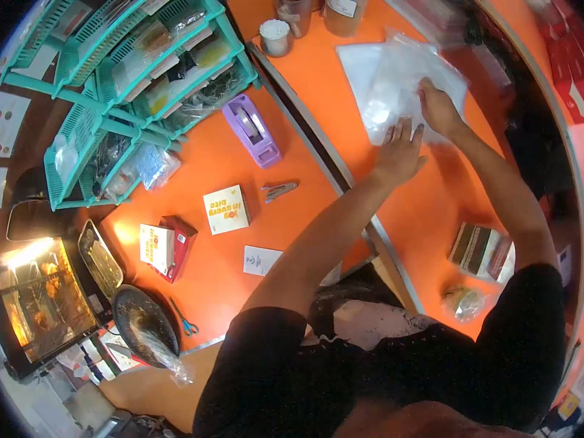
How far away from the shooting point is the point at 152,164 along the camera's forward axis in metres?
0.55

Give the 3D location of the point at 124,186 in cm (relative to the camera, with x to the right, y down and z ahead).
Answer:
(-54.8, -10.5, 57.9)

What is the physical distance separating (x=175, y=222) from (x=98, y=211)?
52.9cm

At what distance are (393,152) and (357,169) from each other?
10.8 centimetres

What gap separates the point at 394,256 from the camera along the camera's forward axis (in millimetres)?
506

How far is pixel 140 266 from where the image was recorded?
715mm

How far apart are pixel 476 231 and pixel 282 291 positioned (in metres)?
0.47

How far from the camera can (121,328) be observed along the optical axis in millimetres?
654

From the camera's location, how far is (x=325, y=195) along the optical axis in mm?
590

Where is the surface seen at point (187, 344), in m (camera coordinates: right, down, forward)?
(-0.392, 0.460, 0.669)

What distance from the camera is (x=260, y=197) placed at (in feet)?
2.02

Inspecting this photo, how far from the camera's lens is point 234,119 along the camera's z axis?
1.707 ft

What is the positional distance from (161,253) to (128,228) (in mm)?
352

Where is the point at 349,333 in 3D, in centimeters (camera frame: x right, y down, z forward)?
(8.3, 16.8, 29.0)

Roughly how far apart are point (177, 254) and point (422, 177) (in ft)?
2.25

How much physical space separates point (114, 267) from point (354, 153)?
979 mm

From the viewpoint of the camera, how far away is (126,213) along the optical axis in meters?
0.71

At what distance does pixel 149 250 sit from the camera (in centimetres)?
54.0
